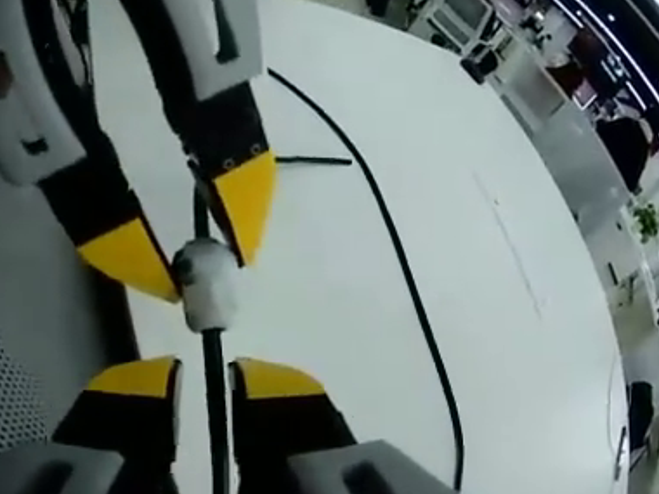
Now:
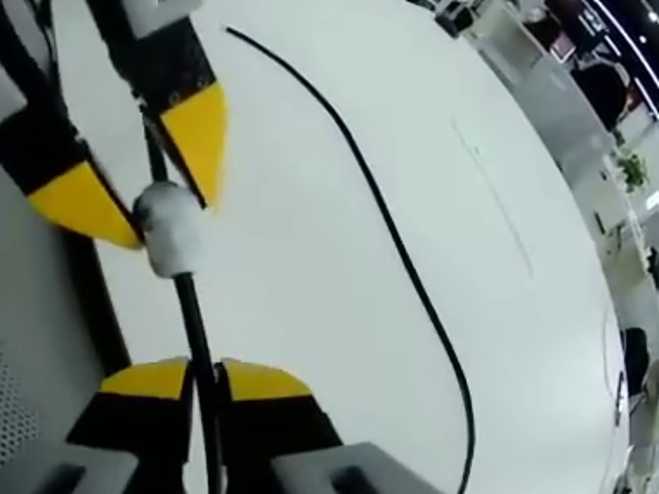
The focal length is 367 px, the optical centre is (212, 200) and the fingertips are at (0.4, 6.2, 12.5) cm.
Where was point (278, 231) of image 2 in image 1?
[302, 279]
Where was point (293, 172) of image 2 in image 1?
[321, 221]
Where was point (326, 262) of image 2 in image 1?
[345, 311]
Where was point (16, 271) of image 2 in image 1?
[39, 289]
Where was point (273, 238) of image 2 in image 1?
[297, 285]
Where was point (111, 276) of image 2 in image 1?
[137, 309]
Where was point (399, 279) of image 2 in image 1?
[412, 330]
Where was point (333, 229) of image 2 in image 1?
[354, 279]
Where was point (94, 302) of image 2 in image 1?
[116, 330]
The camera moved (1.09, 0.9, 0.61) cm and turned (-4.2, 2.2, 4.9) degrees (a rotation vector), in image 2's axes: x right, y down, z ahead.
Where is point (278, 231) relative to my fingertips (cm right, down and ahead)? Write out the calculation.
In image 1: (302, 279)
Lens distortion: too large to triangulate
Depth ≈ 29.7 cm
Right of the camera = (x - centre x) * depth / focal length = (278 - 212) * 29.7 / 367 = 5.3 cm
Down from the camera = (y - centre y) * depth / focal length = (231 - 200) * 29.7 / 367 = 2.5 cm
From the fingertips = (right, down, depth) - fingertips = (5.3, 2.5, 29.7) - (0.4, 6.2, 12.5) = (4.9, -3.7, 17.2) cm
Between the fingers? no
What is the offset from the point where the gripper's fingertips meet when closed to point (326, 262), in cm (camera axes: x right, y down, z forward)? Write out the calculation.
In image 1: (345, 311)
Lens distortion: too large to triangulate
Depth ≈ 29.7 cm
Right of the camera ≈ 9.6 cm
Down from the camera ≈ 5.3 cm
From the fingertips = (right, down, depth) - fingertips = (9.6, 5.3, 29.7) - (0.4, 6.2, 12.5) = (9.2, -0.9, 17.2) cm
Between the fingers? no
